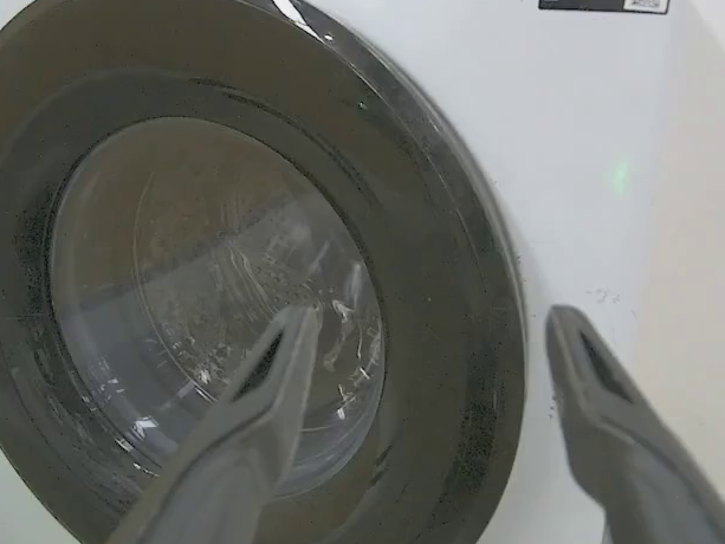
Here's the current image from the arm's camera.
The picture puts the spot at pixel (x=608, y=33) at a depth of 29.1 cm.
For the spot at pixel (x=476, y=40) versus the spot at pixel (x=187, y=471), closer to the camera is the spot at pixel (x=187, y=471).
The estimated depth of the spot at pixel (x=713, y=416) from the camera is 79.8 cm.
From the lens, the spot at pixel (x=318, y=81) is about 34.0 cm away.
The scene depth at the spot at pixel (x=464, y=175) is 31.9 cm.
